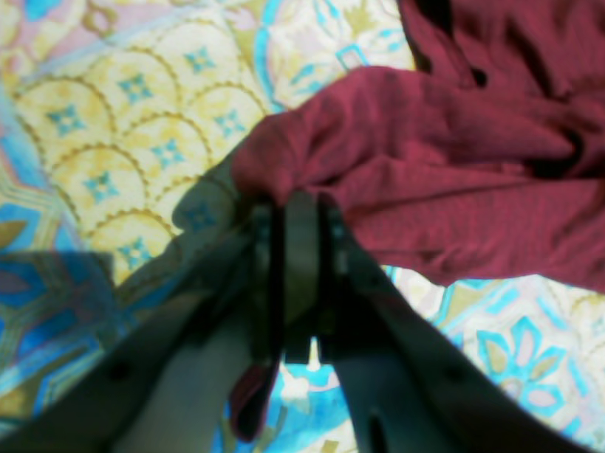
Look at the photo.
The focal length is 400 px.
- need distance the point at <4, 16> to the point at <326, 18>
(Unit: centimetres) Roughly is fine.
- 13 cm
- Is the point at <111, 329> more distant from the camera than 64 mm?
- yep
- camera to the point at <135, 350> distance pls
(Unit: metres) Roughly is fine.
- 0.07 m
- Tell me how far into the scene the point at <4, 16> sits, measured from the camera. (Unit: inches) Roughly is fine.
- 6 in
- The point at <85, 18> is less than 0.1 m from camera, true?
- nope
